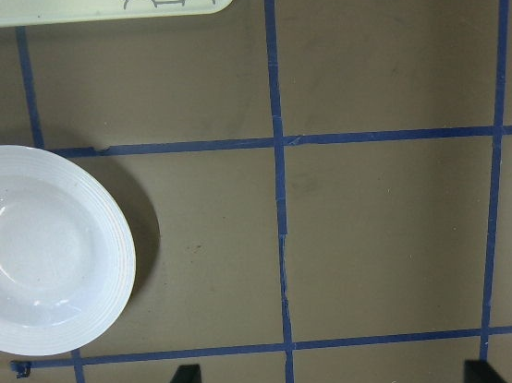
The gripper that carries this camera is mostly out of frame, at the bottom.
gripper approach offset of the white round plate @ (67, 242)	30 cm
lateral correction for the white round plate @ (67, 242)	Left
